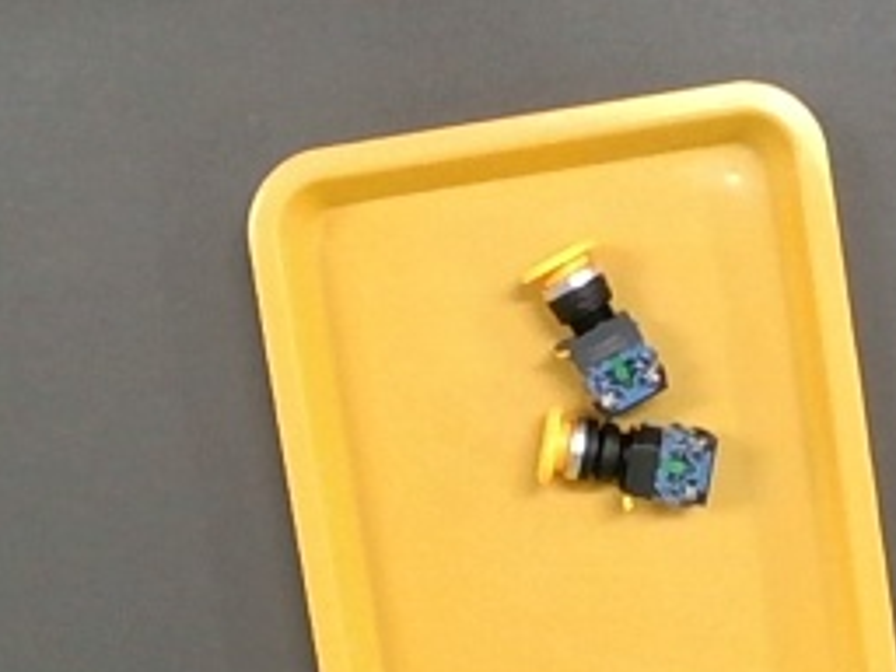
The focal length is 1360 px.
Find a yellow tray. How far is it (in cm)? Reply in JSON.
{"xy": [558, 666], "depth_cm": 65.7}
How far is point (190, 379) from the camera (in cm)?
65.7
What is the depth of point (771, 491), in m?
0.645
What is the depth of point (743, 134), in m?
0.626
